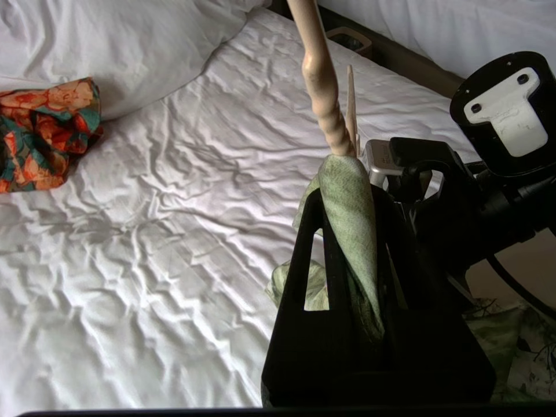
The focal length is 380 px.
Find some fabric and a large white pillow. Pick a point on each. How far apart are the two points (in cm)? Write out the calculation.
Fabric: at (33, 126), depth ≈ 73.8 cm
Large white pillow: at (21, 44), depth ≈ 76.8 cm
Gap in the image plane ≈ 18.6 cm
Depth gap = 76.8 − 73.8 = 3.0 cm
Distance = √(gap in the image plane² + depth gap²) = √(18.6² + 3.0²) = 18.8 cm
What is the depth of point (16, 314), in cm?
57.8
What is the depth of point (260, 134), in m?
0.794
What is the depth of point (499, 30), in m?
1.128
